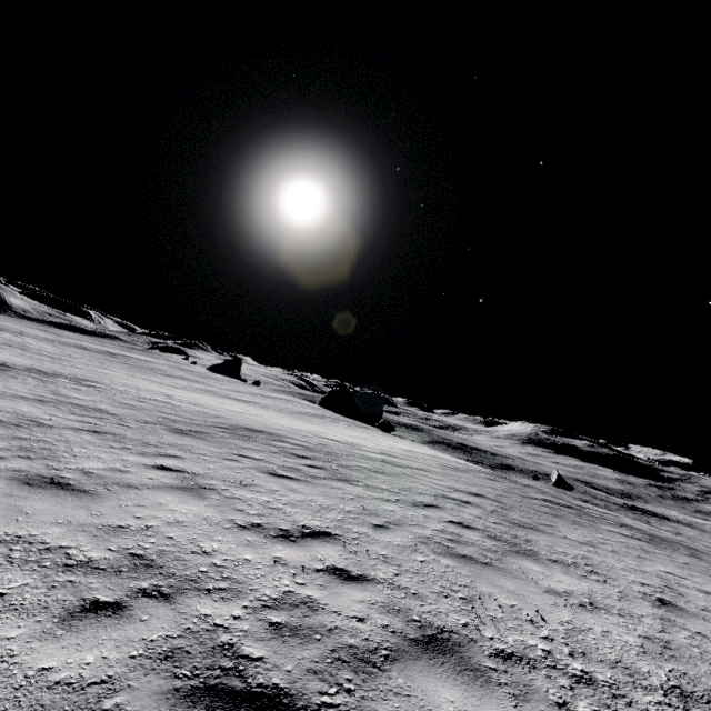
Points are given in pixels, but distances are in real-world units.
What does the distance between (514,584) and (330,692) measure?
3544mm

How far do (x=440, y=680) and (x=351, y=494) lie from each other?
4.94 m

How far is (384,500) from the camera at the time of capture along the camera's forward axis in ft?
25.5

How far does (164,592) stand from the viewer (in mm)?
2959

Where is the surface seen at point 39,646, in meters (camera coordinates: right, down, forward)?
(-1.94, 1.79, 2.19)

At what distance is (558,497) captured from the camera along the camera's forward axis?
782 inches

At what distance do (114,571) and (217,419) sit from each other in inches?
495

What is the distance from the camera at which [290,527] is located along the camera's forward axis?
4.98 metres

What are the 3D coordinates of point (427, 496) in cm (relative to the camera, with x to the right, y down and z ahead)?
(187, 366, 927)

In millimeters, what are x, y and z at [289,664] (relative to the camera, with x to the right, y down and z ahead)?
(-467, 2188, 2514)

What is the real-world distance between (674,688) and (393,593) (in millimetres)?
2704

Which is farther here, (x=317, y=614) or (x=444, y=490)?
(x=444, y=490)

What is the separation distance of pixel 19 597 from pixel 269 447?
868cm

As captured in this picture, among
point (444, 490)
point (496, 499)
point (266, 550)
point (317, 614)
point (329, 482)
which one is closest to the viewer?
point (317, 614)

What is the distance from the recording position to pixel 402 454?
18.5 metres

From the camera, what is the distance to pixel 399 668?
9.00 feet

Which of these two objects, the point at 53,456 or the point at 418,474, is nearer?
the point at 53,456

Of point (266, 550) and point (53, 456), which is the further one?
point (53, 456)

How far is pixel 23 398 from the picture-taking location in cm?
1021

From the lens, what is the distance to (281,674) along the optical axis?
2.41 meters

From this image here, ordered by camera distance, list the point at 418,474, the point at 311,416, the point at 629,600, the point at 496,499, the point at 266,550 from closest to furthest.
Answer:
the point at 266,550 → the point at 629,600 → the point at 496,499 → the point at 418,474 → the point at 311,416

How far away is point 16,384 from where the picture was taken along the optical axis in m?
12.5

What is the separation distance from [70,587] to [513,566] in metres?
5.74
